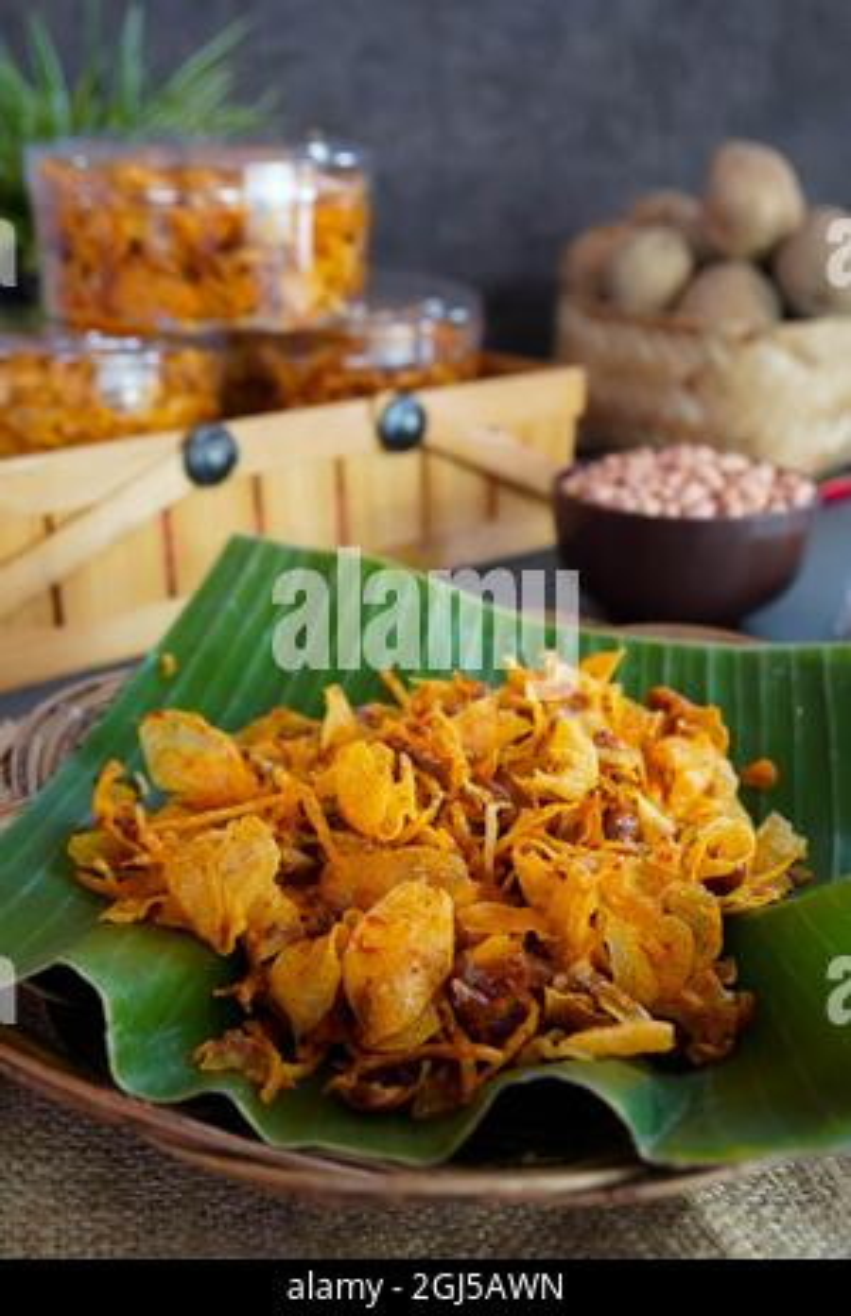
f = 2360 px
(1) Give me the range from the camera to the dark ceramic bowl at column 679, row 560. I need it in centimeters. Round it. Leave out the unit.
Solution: 103
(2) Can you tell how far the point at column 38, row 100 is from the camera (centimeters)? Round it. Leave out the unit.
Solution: 121
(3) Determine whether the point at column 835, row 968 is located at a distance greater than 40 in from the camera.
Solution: no
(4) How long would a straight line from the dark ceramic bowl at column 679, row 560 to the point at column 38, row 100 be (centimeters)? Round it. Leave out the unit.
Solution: 43
